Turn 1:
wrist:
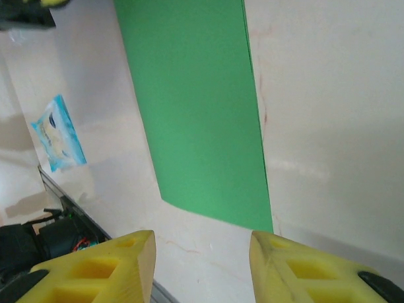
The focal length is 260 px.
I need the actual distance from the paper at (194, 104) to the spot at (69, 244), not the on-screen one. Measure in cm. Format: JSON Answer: {"result_cm": 39.9}
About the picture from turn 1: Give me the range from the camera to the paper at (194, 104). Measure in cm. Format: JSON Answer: {"result_cm": 14.4}
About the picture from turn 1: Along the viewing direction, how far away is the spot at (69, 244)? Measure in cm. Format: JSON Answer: {"result_cm": 42.6}
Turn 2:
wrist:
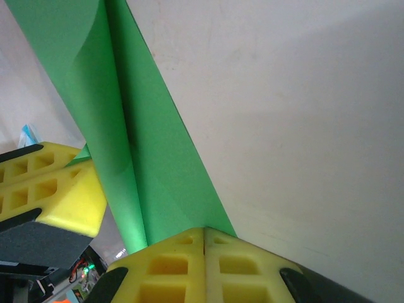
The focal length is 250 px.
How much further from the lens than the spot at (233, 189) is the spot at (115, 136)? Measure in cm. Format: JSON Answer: {"result_cm": 2.2}
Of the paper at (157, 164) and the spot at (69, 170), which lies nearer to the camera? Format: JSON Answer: {"result": "paper at (157, 164)"}
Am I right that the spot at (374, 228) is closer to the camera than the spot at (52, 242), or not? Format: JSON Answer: {"result": true}
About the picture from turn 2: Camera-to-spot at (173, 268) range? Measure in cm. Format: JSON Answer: {"result_cm": 7.3}
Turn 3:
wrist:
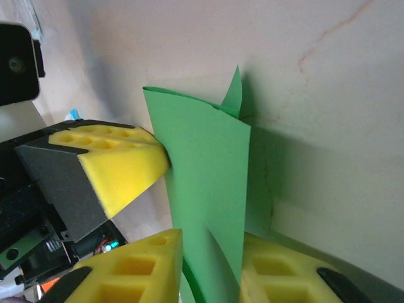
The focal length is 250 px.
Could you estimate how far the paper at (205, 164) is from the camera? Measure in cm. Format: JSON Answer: {"result_cm": 8.6}
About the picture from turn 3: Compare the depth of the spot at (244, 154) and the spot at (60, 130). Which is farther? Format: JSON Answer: {"result": "spot at (60, 130)"}
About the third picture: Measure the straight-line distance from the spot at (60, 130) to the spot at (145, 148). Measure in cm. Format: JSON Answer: {"result_cm": 6.3}
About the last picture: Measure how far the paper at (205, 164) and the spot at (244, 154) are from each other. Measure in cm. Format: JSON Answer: {"result_cm": 2.6}
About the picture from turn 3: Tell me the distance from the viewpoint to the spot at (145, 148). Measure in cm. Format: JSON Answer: {"result_cm": 12.2}
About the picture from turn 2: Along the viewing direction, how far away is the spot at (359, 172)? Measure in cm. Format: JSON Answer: {"result_cm": 4.4}
